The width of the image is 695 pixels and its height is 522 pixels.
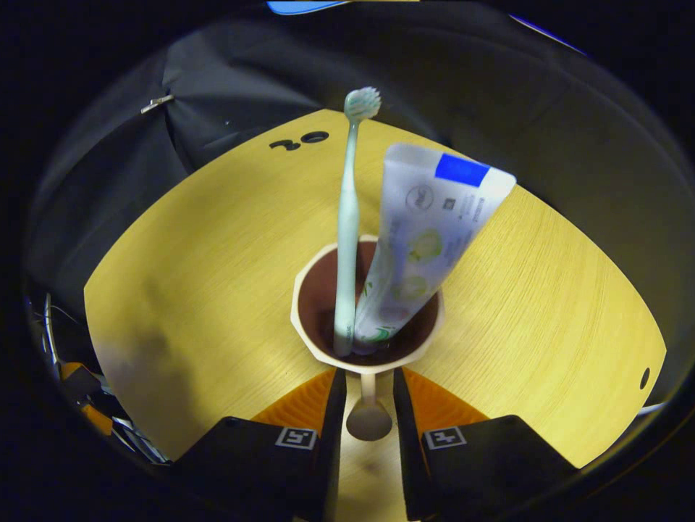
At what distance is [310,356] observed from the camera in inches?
7.37

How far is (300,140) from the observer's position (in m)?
0.392

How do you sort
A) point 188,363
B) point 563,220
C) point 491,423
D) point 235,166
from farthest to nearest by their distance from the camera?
1. point 235,166
2. point 563,220
3. point 188,363
4. point 491,423

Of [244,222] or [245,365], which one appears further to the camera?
[244,222]

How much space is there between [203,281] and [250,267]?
0.225 feet

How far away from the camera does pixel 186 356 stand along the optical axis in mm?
191

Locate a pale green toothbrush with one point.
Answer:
(347, 239)

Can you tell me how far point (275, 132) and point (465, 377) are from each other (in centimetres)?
58.8

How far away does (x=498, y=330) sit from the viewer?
0.179 meters

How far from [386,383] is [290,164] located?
366mm

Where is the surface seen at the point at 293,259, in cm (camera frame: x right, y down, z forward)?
(-5.8, -0.2, 24.4)

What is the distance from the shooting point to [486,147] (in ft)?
0.908

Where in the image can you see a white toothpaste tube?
[426, 225]

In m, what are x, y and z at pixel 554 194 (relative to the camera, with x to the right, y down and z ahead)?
(0.311, -0.120, 0.233)

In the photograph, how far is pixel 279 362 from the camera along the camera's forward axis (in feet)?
0.608

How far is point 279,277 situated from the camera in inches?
9.20

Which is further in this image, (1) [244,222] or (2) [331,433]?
(1) [244,222]

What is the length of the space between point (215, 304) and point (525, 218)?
408 mm

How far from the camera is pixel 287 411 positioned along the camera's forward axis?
0.085m
